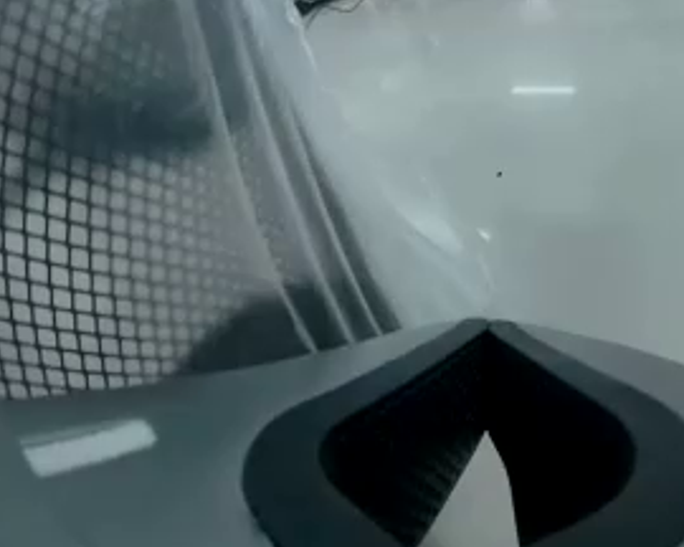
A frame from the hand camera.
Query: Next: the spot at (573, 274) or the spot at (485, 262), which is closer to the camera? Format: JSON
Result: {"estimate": "spot at (573, 274)"}
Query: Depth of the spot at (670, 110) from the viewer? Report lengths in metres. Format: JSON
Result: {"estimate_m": 0.209}
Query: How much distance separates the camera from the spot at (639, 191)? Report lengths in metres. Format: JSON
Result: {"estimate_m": 0.188}
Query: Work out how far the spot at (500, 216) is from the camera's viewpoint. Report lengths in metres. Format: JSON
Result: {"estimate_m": 0.246}
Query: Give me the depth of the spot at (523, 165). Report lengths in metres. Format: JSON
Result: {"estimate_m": 0.267}
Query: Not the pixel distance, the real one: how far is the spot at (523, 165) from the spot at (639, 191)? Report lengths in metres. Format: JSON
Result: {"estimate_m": 0.098}
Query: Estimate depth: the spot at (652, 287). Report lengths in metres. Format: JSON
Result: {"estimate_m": 0.155}
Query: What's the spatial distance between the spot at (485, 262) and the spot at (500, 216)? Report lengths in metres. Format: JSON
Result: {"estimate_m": 0.040}
